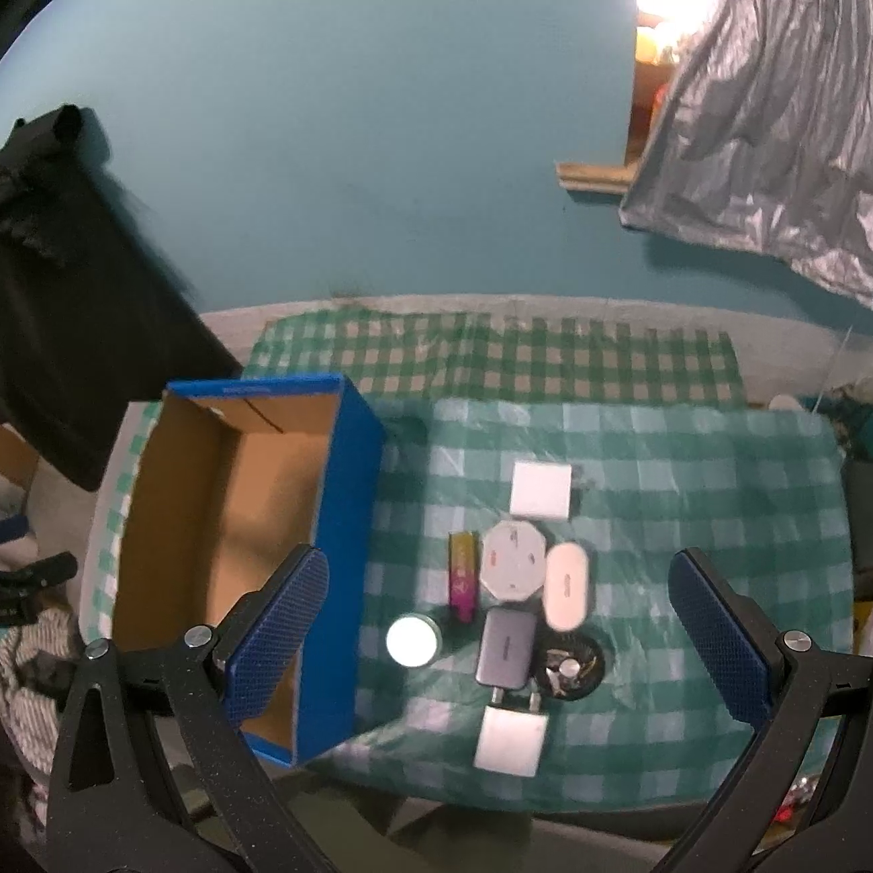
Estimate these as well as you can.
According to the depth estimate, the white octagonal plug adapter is 33.2 cm from the camera.
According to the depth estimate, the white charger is 26.3 cm from the camera.
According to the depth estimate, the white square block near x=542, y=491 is 35.0 cm from the camera.
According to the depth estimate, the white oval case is 31.6 cm from the camera.
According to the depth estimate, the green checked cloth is 37.2 cm from the camera.
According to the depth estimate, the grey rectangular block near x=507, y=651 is 28.6 cm from the camera.
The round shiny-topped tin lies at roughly 26.8 cm from the camera.
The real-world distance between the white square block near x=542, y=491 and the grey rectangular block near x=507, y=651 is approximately 13.6 cm.
